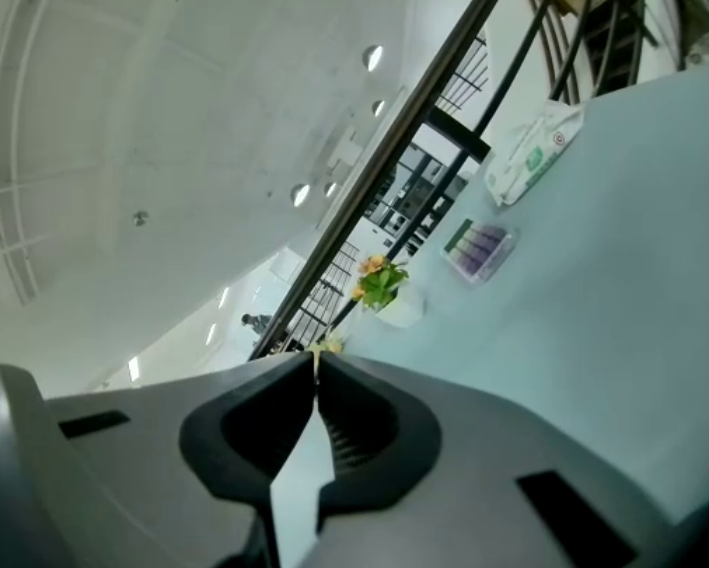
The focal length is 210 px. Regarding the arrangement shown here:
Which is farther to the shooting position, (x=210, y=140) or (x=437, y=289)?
(x=210, y=140)

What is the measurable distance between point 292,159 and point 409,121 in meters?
4.814

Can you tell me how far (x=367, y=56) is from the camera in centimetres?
244.2

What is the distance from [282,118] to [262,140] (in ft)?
2.005

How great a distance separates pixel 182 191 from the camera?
7.570ft

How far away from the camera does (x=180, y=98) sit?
141.7cm

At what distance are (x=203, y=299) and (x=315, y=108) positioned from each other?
4677mm

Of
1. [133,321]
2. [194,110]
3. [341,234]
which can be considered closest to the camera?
[341,234]

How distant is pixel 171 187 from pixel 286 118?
260.7 centimetres

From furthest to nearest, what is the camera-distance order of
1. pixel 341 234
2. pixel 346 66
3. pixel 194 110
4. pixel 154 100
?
pixel 346 66 > pixel 194 110 > pixel 154 100 > pixel 341 234

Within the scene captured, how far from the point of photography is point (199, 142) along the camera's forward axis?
6.830 ft

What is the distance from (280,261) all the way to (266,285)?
33.05 inches

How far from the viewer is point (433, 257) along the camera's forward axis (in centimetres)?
48.2

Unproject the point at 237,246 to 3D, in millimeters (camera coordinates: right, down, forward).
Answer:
(-2464, -759, 4000)

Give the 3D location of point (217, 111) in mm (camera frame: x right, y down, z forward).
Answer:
(-1872, -2406, 1995)

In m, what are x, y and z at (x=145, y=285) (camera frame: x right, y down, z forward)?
(-2.866, 0.130, 2.117)

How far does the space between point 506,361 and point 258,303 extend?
256.92 inches

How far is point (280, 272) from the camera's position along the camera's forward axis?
5.872 meters

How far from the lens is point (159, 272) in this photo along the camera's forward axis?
2.355 m

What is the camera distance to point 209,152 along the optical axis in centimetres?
234.1

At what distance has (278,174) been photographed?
4.244 metres

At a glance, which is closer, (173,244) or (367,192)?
(367,192)

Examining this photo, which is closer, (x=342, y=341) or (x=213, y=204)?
(x=342, y=341)
